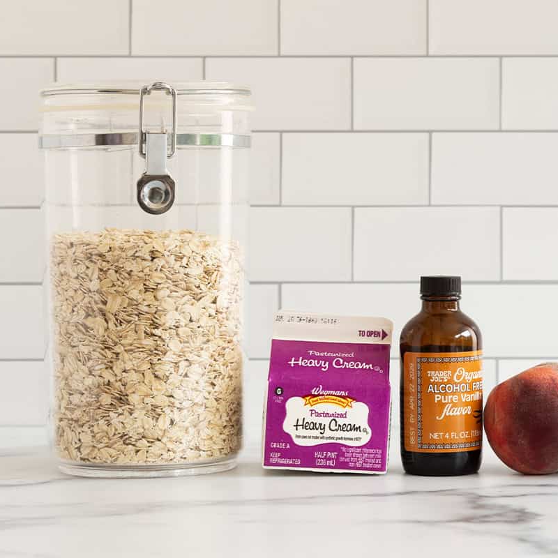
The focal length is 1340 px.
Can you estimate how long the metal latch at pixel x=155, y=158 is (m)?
0.078 m
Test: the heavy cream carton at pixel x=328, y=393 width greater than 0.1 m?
no
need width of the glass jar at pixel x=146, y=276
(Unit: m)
0.117 m
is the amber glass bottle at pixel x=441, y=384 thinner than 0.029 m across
no
